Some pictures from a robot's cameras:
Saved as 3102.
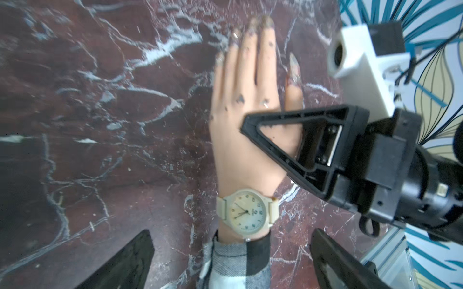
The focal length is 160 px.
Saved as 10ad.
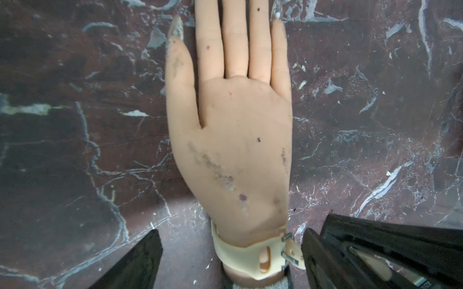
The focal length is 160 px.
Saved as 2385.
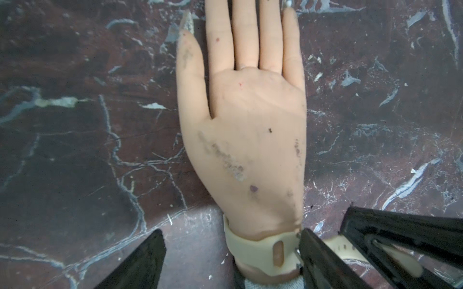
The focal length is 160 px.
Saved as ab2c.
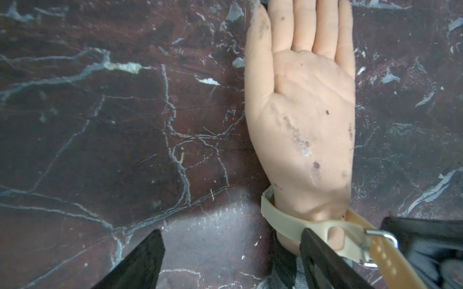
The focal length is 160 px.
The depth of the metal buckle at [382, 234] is 8.4 cm.
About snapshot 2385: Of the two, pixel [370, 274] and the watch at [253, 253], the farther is pixel [370, 274].
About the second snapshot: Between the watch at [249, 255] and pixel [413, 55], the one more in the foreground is the watch at [249, 255].
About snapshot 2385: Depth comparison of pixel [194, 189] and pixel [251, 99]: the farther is pixel [194, 189].
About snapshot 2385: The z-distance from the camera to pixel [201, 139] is 8.7 cm.
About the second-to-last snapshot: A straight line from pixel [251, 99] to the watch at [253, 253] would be 8.8 cm long.
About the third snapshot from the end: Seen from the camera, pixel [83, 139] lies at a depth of 10.2 cm.
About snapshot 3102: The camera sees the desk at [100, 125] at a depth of 17.4 cm.
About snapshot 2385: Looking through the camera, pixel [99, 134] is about 10.6 cm away.
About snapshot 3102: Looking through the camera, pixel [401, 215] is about 11.7 cm away.
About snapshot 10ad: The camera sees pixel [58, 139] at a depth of 9.8 cm.
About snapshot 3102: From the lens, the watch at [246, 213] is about 13.6 cm away.
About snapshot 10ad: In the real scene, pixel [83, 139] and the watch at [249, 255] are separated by 12.5 cm, point to point.
